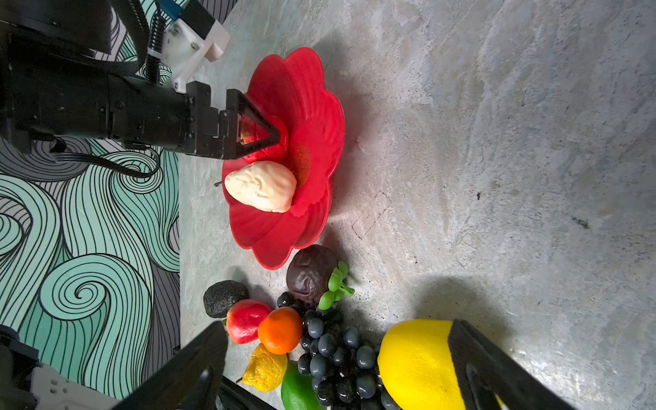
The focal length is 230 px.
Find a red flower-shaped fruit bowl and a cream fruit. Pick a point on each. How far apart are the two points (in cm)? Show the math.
Red flower-shaped fruit bowl: at (311, 106), depth ~ 30.4 cm
Cream fruit: at (262, 187), depth ~ 28.6 cm
Offset across the image ~ 11.7 cm
Depth offset = 30.4 - 28.6 = 1.8 cm
Distance = sqrt(offset across the image**2 + depth offset**2) = sqrt(11.7**2 + 1.8**2) = 11.8 cm
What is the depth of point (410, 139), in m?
0.22
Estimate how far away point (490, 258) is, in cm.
17.8
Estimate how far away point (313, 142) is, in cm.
30.9
